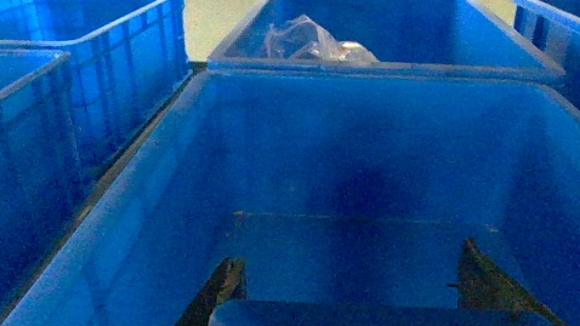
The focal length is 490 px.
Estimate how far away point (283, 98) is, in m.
0.458
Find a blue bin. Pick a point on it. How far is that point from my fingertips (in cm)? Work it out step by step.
Where the fingertips would meet: at (348, 273), depth ~ 10.0 cm
Blue bin: at (438, 40), depth ~ 87.7 cm
Forward = object depth - fingertip depth = 87.7 - 10.0 = 77.7 cm
Right of the fingertips ~ 22.9 cm
Down from the fingertips ~ -24.5 cm
Straight-line distance = sqrt(forward**2 + right**2 + down**2) = sqrt(77.7**2 + 22.9**2 + (-24.5)**2) = 84.6 cm
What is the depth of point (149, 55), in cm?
75.3
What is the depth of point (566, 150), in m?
0.370
